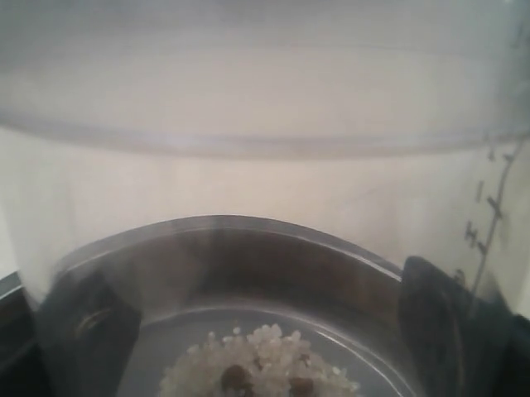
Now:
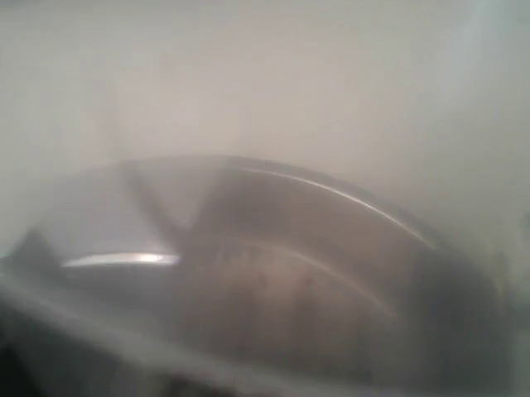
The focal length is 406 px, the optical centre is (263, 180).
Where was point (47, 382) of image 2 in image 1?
on the gripper
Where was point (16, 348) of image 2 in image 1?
on the gripper
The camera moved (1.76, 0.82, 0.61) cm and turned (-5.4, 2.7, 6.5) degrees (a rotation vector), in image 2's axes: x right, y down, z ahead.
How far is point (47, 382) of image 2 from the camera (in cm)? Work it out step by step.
Same point in image 1: it moves with the camera, so can't triangulate
Depth by eye ≈ 8.6 cm
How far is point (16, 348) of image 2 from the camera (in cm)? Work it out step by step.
Same point in image 1: it moves with the camera, so can't triangulate
Depth by eye ≈ 7.5 cm
